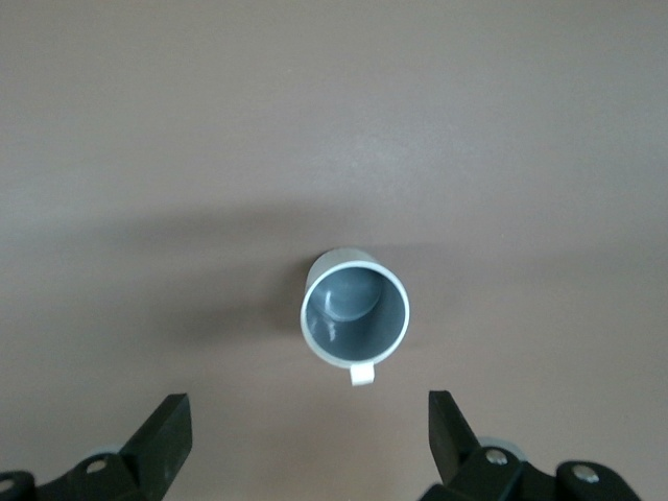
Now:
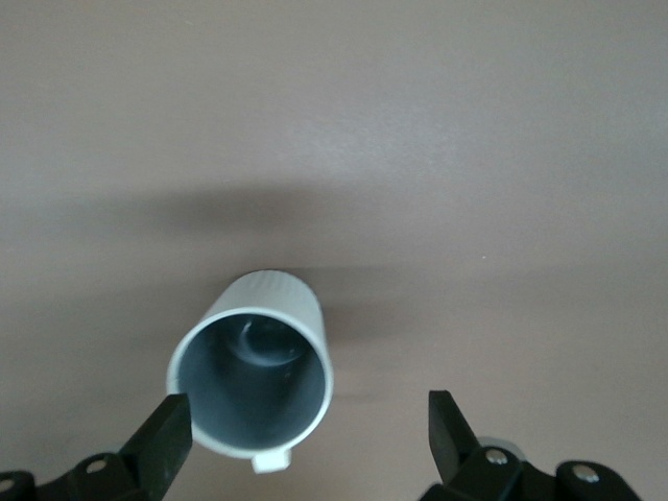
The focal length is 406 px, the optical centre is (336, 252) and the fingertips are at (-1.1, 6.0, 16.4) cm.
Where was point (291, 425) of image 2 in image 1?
[376, 347]
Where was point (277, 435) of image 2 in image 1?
[367, 353]
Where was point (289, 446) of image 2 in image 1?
[375, 361]
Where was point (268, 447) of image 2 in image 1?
[363, 360]
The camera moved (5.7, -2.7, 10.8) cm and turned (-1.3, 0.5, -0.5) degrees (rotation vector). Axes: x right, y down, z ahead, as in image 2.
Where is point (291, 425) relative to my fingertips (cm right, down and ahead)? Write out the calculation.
In image 1: (376, 347)
Lens distortion: small
Without the rotation = (376, 347) rotated by (1.3, -0.5, 0.5) degrees = (371, 338)
Disparity in y = 338 - 425 = -87 px
Pixels from centre = 338 - 252 = 86 px
Depth = (focal length * move down - pixels from centre * move ahead) / disparity = (406 * (-2.7) - 86 * 10.8) / (-87) = (-1096.2 - 928.8) / (-87) = -2025 / (-87) = 23.3 cm
Right of the camera = (x - centre x) * depth / focal length = (291 - 336) * 23.3 / 406 = -2.6 cm
Down from the camera = (y - centre y) * depth / focal length = (425 - 252) * 23.3 / 406 = 9.9 cm
Offset = (right, down, depth) - fingertips = (-2.6, 9.9, 23.3) - (-1.1, 6.0, 16.4) = (-1.5, 3.9, 6.9) cm
Between the fingers? no
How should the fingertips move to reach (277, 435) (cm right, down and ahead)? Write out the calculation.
In image 1: (367, 353)
Lens distortion: small
Without the rotation = (367, 353) rotated by (1.3, -0.5, 0.5) degrees = (362, 343)
Disparity in y = 343 - 435 = -92 px
Pixels from centre = 343 - 252 = 91 px
Depth = (focal length * move down - pixels from centre * move ahead) / disparity = (406 * (-2.7) - 91 * 10.8) / (-92) = (-1096.2 - 982.8) / (-92) = -2079 / (-92) = 22.6 cm
Right of the camera = (x - centre x) * depth / focal length = (277 - 336) * 22.6 / 406 = -3.3 cm
Down from the camera = (y - centre y) * depth / focal length = (435 - 252) * 22.6 / 406 = 10.2 cm
Offset = (right, down, depth) - fingertips = (-3.3, 10.2, 22.6) - (-1.1, 6.0, 16.4) = (-2.2, 4.2, 6.2) cm
Between the fingers? no
